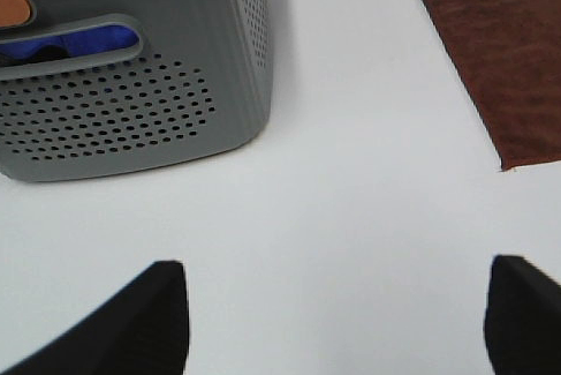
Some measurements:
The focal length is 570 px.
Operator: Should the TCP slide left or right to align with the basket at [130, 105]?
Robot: left
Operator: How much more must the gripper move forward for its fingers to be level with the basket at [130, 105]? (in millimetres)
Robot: 297
